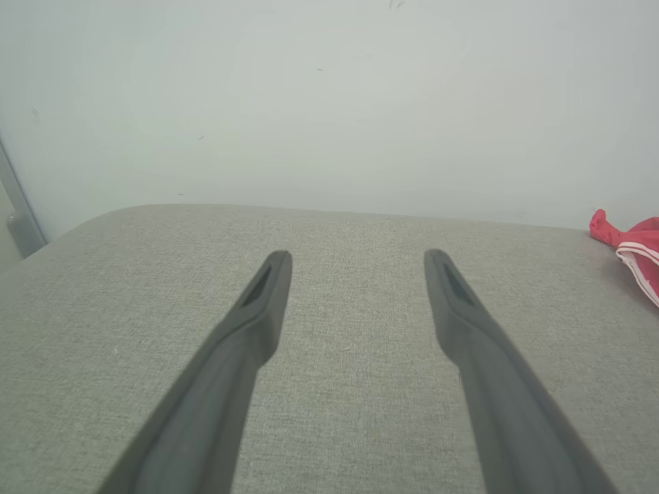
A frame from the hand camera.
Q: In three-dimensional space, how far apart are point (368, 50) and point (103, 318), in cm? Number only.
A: 47.1
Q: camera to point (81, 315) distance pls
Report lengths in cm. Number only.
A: 29.1
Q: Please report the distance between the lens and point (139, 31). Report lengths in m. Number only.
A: 0.529
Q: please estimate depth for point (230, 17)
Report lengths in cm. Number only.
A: 49.9
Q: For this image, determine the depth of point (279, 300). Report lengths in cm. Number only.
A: 9.2
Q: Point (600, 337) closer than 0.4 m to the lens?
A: yes
